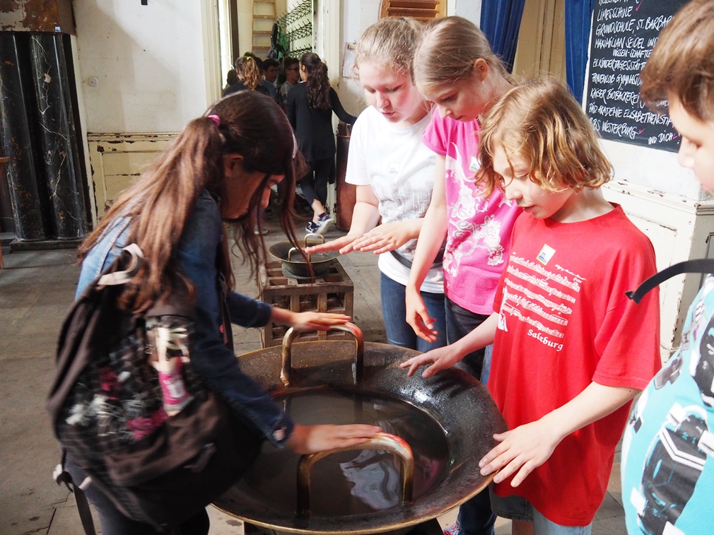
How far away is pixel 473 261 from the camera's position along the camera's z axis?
4.70 ft

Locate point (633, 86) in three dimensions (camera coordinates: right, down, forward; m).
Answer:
(1.44, -0.95, 2.92)

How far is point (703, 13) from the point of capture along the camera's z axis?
0.60 meters

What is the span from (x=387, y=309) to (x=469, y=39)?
0.89 meters

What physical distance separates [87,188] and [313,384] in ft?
15.9

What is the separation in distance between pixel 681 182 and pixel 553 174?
201 centimetres

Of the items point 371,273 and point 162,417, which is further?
point 371,273

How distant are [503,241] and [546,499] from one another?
1.92 ft

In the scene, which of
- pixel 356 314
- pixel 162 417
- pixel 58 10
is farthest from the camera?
pixel 58 10

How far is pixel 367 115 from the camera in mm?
1883

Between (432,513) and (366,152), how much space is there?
1.25 metres

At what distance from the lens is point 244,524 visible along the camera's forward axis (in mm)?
1108

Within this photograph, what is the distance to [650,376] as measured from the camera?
3.15 feet

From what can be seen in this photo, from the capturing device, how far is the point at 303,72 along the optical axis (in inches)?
204

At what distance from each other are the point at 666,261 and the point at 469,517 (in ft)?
6.33

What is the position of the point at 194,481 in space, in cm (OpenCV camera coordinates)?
(-25, 32, 85)

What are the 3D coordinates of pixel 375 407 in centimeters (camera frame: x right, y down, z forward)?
(4, 31, 126)

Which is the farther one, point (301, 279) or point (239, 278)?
point (239, 278)

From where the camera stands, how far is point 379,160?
69.7 inches

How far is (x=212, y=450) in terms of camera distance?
84cm

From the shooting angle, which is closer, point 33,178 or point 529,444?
point 529,444

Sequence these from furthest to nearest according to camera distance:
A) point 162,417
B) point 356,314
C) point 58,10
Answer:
point 58,10
point 356,314
point 162,417

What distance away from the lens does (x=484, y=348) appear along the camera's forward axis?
1.63 meters
